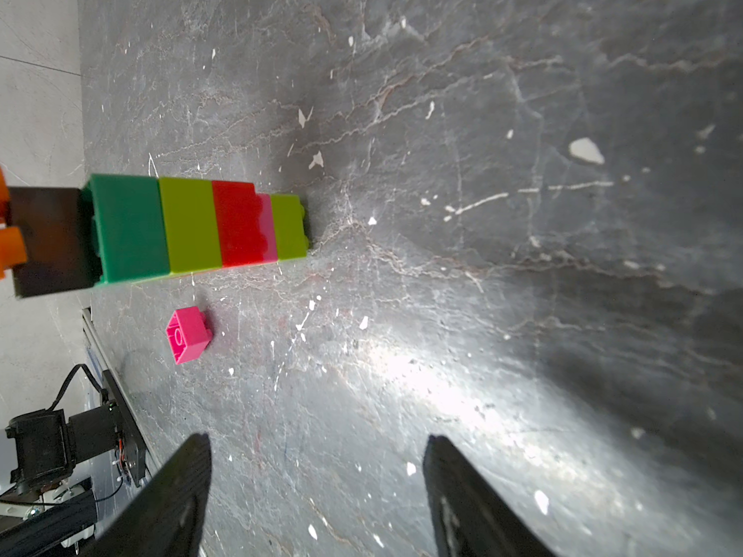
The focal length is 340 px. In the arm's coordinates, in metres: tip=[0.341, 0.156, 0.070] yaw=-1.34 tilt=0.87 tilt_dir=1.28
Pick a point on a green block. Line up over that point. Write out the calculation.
Green block: at (184, 195)
Going straight down, the gripper lands at: (431, 384)
Error right in the image ≈ -0.061 m
Error up in the image ≈ 0.069 m
Image right, in the arm's axes = (cos(yaw), sin(yaw)) = (cos(-1.34), sin(-1.34)) = (0.229, -0.973)
Image up, in the arm's axes = (-sin(yaw), cos(yaw)) = (0.973, 0.229)
Move = error right · image right + error up · image up = -0.061 · (0.229, -0.973) + 0.069 · (0.973, 0.229) = (0.053, 0.075) m
Goal = tip + move = (0.341, 0.156) + (0.053, 0.075) = (0.394, 0.231) m
Length of the move = √(0.053² + 0.075²) = 0.092 m
Lined up before the move (within 0.02 m)? 0.092 ≥ 0.02, so no
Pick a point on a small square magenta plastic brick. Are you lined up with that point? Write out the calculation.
Small square magenta plastic brick: at (187, 333)
Going straight down, the gripper lands at: (431, 384)
Error right in the image ≈ -0.196 m
Error up in the image ≈ -0.018 m, ignoring height (the point only appears above the landing spot because of the viewpoint)
Image right, in the arm's axes = (cos(yaw), sin(yaw)) = (cos(-1.34), sin(-1.34)) = (0.229, -0.973)
Image up, in the arm's axes = (-sin(yaw), cos(yaw)) = (0.973, 0.229)
Move = error right · image right + error up · image up = -0.196 · (0.229, -0.973) + (-0.018) · (0.973, 0.229) = (-0.062, 0.187) m
Goal = tip + move = (0.341, 0.156) + (-0.062, 0.187) = (0.279, 0.343) m
Length of the move = √((-0.062)² + 0.187²) = 0.197 m
Lined up (within 0.02 m)? 0.197 ≥ 0.02, so no
